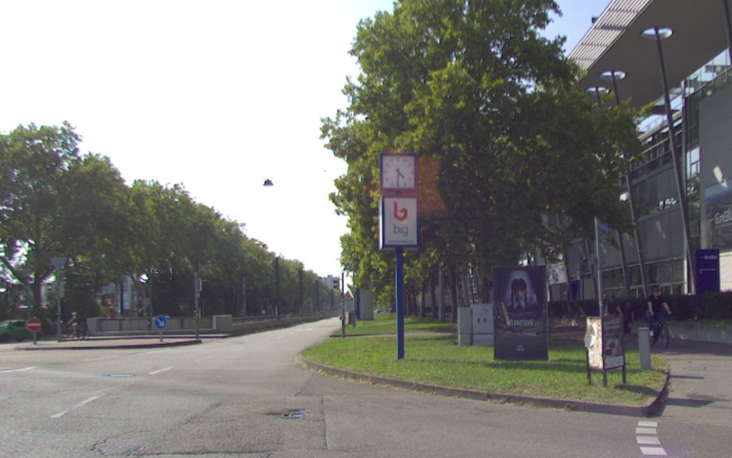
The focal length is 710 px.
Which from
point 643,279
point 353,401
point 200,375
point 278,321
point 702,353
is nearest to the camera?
point 353,401

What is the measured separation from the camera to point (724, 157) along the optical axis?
45.4 meters

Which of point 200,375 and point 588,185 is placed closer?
point 200,375

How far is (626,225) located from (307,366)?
17.4 metres

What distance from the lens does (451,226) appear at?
91.9ft

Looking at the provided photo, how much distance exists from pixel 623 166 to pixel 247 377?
23431mm

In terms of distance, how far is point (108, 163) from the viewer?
6404 cm

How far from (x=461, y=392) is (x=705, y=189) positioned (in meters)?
42.2

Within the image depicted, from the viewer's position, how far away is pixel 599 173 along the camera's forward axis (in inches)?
1069

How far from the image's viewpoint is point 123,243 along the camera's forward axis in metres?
66.7

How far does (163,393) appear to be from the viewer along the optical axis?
42.7ft

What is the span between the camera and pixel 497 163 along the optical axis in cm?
2793

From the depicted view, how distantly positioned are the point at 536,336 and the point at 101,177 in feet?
161

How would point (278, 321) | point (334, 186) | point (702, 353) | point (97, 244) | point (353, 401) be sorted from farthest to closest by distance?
point (278, 321) → point (97, 244) → point (334, 186) → point (702, 353) → point (353, 401)

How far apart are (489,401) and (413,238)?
7294 millimetres

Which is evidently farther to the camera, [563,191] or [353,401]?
[563,191]

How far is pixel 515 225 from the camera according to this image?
27718mm

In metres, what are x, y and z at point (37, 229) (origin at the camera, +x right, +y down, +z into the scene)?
(-27.37, 0.20, 64.00)

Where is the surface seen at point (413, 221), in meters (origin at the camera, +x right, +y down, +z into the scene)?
(1.30, -0.18, 18.70)

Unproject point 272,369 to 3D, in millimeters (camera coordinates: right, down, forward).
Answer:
(-2498, 3710, 19537)

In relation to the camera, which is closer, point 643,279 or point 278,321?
point 643,279

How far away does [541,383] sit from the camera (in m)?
12.3

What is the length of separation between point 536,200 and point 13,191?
46134 mm
